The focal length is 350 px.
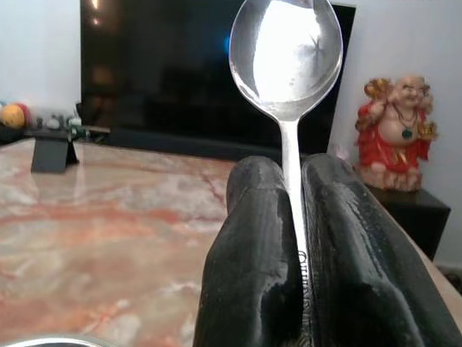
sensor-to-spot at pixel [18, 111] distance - 158 cm.
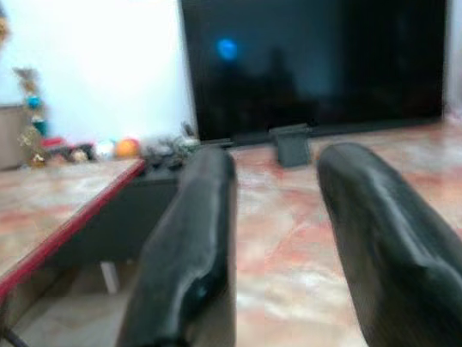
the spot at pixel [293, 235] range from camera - 43 cm.
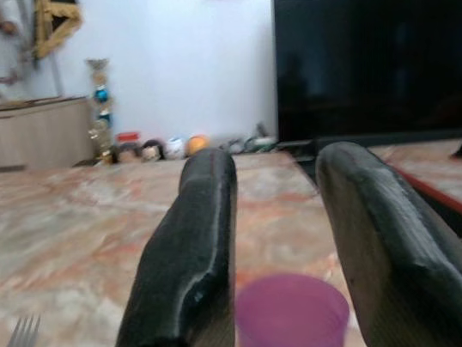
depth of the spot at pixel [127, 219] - 57 cm.
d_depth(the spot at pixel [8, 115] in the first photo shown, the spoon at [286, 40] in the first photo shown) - 144 cm.
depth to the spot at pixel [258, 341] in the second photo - 27 cm.
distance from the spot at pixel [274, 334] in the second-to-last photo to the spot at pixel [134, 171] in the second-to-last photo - 71 cm.
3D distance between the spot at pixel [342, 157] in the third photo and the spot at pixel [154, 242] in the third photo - 5 cm.
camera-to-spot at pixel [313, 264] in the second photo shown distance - 36 cm.
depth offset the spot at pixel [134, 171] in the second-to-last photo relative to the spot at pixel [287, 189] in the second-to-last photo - 31 cm.
